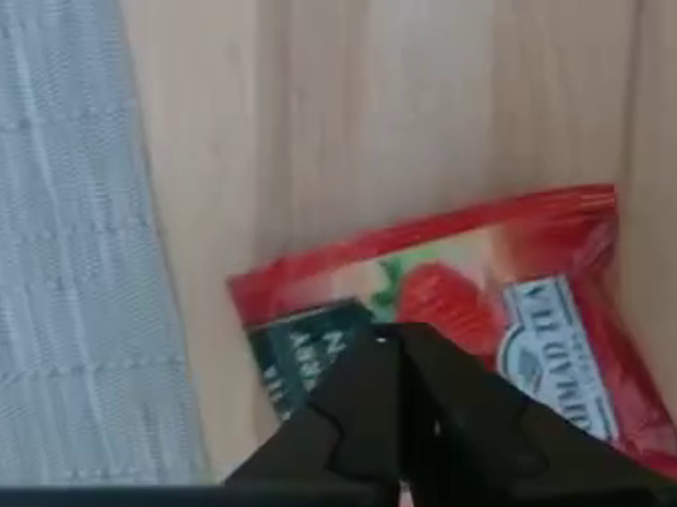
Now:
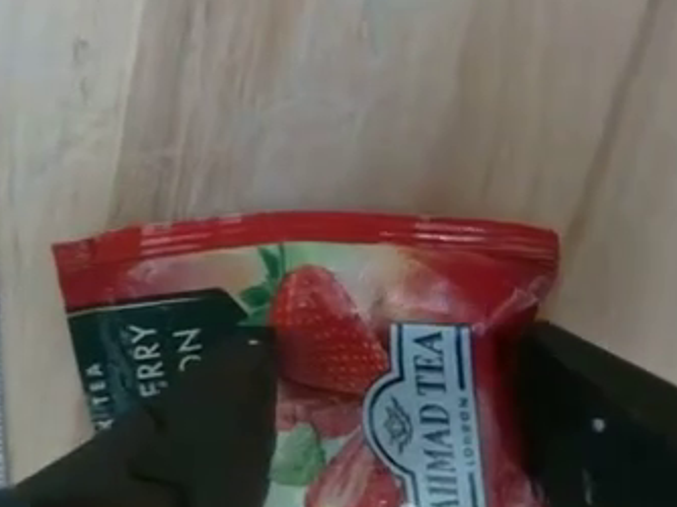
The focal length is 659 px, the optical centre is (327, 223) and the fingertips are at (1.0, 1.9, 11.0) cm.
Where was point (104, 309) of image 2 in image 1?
[270, 324]
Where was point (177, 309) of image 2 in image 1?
[323, 317]
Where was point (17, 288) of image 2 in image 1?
[199, 325]
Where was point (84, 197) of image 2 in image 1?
[238, 247]
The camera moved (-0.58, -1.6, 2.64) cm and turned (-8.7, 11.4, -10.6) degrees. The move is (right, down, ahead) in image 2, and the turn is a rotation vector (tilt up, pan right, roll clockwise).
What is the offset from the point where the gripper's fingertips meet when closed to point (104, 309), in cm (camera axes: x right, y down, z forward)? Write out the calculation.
In image 1: (270, 324)
Lens distortion: small
Without the rotation = (270, 324) rotated by (8.7, -11.4, 10.6) degrees = (127, 200)
Parallax in y = 200 - 309 = -109 px
Pixels from centre = 200 - 223 = -23 px
Depth = (focal length * move down - pixels from centre * move ahead) / parallax = (659 * (-1.6) - (-23) * 2.64) / (-109) = (-1054.4 - (-60.72)) / (-109) = -993.68 / (-109) = 9.1 cm
Right of the camera = (x - centre x) * depth / focal length = (104 - 327) * 9.1 / 659 = -3.1 cm
Down from the camera = (y - centre y) * depth / focal length = (309 - 223) * 9.1 / 659 = 1.2 cm
Offset = (right, down, depth) - fingertips = (-3.1, 1.2, 9.1) - (1.0, 1.9, 11.0) = (-4.1, -0.7, -1.9) cm
Would closing now pinch that exact spot? maybe
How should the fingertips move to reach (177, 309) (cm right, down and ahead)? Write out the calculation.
In image 1: (323, 317)
Lens distortion: small
Without the rotation = (323, 317) rotated by (8.7, -11.4, 10.6) degrees = (183, 203)
Parallax in y = 203 - 309 = -106 px
Pixels from centre = 203 - 223 = -20 px
Depth = (focal length * move down - pixels from centre * move ahead) / parallax = (659 * (-1.6) - (-20) * 2.64) / (-106) = (-1054.4 - (-52.8)) / (-106) = -1001.6 / (-106) = 9.4 cm
Right of the camera = (x - centre x) * depth / focal length = (177 - 327) * 9.4 / 659 = -2.1 cm
Down from the camera = (y - centre y) * depth / focal length = (309 - 223) * 9.4 / 659 = 1.2 cm
Offset = (right, down, depth) - fingertips = (-2.1, 1.2, 9.4) - (1.0, 1.9, 11.0) = (-3.1, -0.7, -1.6) cm
Would closing now pinch that exact spot? maybe
